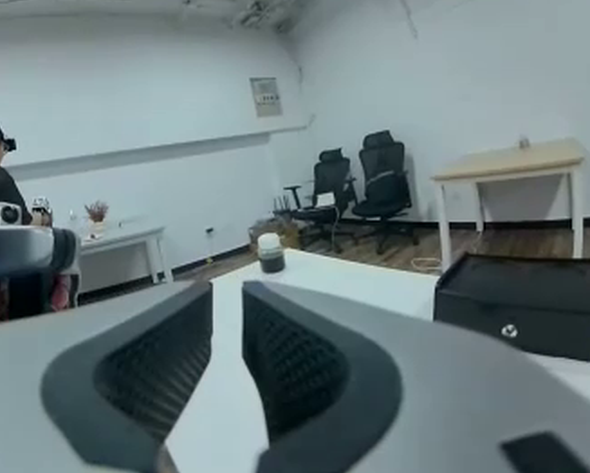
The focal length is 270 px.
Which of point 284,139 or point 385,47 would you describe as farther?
point 284,139

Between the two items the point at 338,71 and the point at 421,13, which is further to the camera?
the point at 338,71

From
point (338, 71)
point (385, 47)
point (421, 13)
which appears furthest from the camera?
point (338, 71)

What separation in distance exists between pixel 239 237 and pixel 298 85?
2418mm

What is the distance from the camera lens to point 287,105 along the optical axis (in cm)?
363.4

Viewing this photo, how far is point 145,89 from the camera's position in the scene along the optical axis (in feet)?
7.646

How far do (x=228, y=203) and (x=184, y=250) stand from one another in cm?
79.0

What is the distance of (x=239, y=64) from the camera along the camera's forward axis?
3027 millimetres

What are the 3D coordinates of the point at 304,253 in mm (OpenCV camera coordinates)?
(31, 58, 969)

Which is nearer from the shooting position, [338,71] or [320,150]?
[338,71]

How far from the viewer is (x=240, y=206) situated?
3.458m

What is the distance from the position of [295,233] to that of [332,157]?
1087mm

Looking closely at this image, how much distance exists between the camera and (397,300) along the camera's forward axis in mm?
597

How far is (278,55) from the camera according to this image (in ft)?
11.199

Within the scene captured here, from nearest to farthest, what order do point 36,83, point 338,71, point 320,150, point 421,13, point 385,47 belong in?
point 36,83
point 421,13
point 385,47
point 338,71
point 320,150

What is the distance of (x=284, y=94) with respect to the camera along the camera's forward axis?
356.7 cm

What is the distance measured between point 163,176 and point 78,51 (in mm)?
1722

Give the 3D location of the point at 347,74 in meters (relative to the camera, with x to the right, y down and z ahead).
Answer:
(0.768, -1.980, 3.116)

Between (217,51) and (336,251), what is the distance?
2.868m

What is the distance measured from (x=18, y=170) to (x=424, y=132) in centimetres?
425.1

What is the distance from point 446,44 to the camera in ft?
7.209

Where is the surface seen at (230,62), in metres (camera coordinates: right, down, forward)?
(-0.757, -2.223, 2.937)

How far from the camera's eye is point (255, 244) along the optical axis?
3482 millimetres
